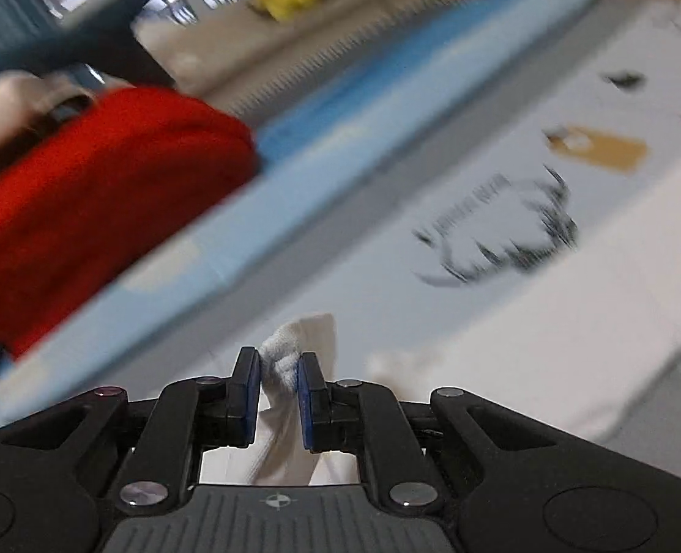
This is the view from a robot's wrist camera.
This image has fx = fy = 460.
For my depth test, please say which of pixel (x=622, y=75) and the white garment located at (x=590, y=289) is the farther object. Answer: pixel (x=622, y=75)
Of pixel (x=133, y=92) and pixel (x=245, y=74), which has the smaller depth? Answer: pixel (x=133, y=92)
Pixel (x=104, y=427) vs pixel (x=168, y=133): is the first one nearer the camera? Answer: yes
